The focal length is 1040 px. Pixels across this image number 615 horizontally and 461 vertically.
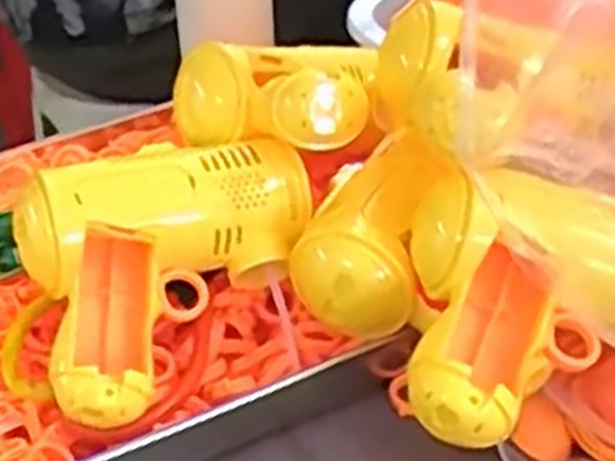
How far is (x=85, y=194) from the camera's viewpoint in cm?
44.7

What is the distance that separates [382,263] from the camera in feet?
1.481

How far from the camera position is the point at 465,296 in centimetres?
41.6

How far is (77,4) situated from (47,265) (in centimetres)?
77.1

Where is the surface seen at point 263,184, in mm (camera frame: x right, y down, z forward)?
(-20, -21, 478)

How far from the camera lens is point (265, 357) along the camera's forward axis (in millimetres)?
491

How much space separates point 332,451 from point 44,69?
2.840 feet

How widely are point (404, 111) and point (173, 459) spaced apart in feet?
0.629

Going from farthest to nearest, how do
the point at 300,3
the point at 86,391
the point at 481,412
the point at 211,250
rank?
1. the point at 300,3
2. the point at 211,250
3. the point at 86,391
4. the point at 481,412

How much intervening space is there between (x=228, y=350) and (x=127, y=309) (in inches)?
2.46

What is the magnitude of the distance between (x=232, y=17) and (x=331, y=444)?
28.2 centimetres

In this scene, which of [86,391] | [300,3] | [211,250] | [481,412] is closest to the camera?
[481,412]

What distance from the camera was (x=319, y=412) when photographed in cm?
50.6

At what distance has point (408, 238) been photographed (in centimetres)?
44.7

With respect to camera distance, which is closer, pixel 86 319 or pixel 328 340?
pixel 86 319

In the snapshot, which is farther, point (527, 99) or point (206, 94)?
point (206, 94)

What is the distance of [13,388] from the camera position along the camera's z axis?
1.502 feet

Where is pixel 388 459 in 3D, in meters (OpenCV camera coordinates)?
(0.038, 0.106, 0.485)

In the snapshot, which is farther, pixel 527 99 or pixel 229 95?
pixel 229 95

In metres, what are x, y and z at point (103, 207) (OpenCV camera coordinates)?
(-0.089, -0.010, 0.451)

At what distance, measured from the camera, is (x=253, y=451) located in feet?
1.601

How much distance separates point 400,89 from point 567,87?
0.073m

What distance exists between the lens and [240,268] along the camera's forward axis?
1.562ft
